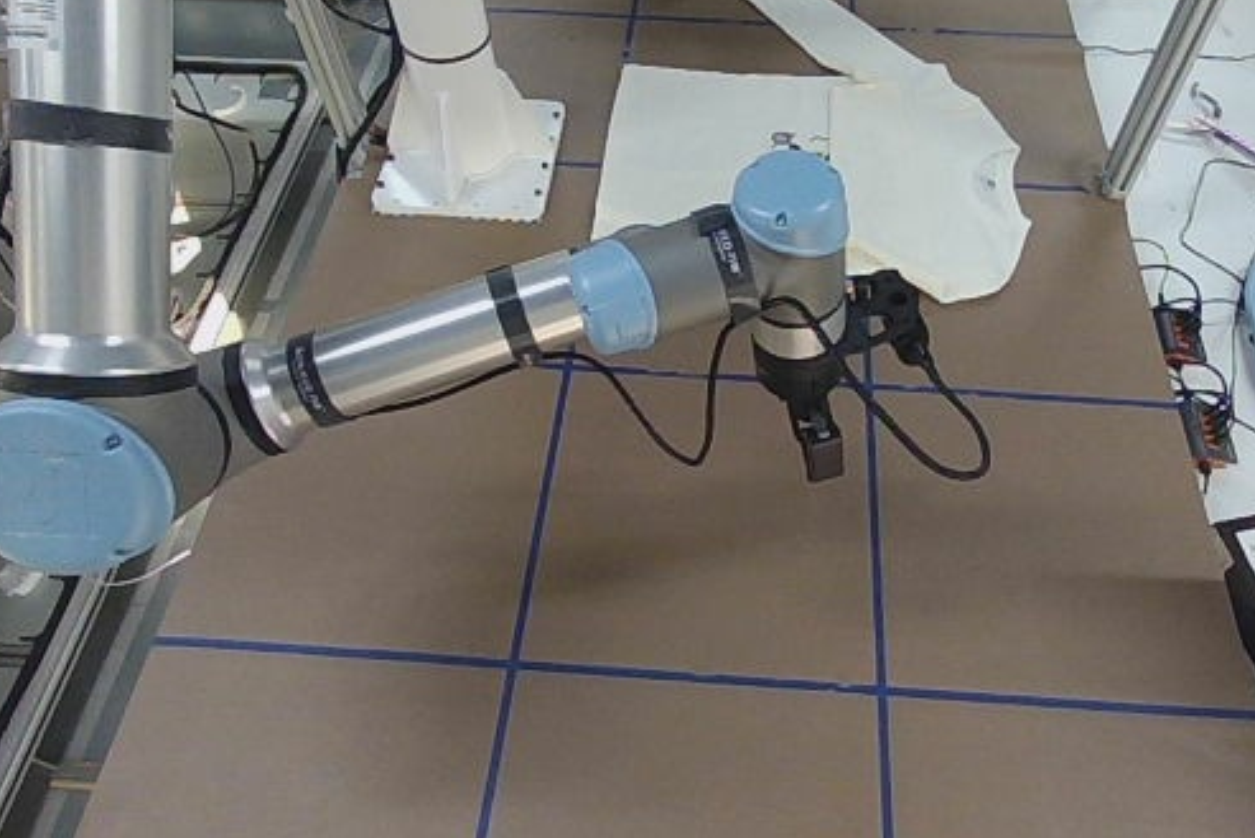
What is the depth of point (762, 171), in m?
0.62
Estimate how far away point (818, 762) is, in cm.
96.2
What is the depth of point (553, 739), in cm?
97.7
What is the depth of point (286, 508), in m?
1.13
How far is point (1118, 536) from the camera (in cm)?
111.2
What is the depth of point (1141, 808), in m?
0.94
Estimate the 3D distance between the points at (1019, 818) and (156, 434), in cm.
84.0
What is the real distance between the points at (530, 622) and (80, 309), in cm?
60.0
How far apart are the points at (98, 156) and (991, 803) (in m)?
0.93
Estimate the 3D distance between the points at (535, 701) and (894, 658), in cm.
39.0
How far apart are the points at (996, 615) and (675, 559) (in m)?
0.37
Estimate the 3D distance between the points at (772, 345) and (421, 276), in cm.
79.5
